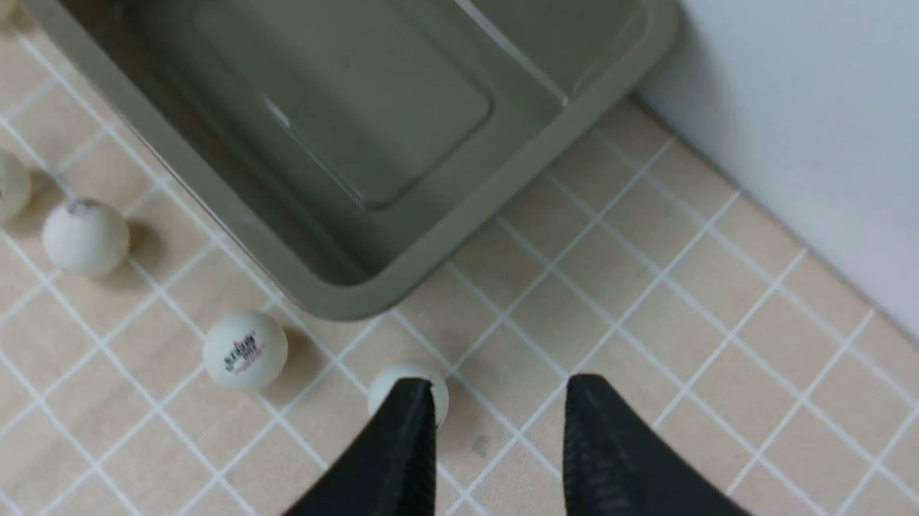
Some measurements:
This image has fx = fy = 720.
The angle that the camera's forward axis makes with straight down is 18°.
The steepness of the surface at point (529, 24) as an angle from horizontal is 82°.
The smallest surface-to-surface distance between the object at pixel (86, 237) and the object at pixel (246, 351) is 7 cm.
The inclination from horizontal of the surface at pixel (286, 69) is 1°.
